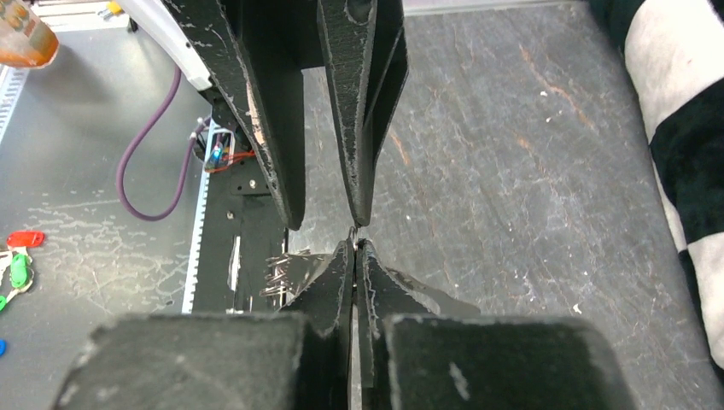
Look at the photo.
distance from camera to point (390, 83)?
A. 6.4 inches
B. 3.1 inches
A.
Work out how far point (575, 297) is from the camera's viewpoint.
A. 64.6 inches
B. 17.3 inches
C. 33.4 inches
D. 8.9 inches
B.
Looking at this photo, what's the depth of point (106, 360)?
A. 1.2 inches
B. 4.3 inches
C. 8.3 inches
D. 2.3 inches
A.
What depth would a depth sensor at the camera report for point (65, 330)?
A. 3.8 inches
B. 8.3 inches
C. 18.1 inches
D. 1.8 inches
C.
What distance is point (654, 313) from the camera at?
A. 16.8 inches
B. 71.4 inches
C. 34.6 inches
D. 147.2 inches
A.
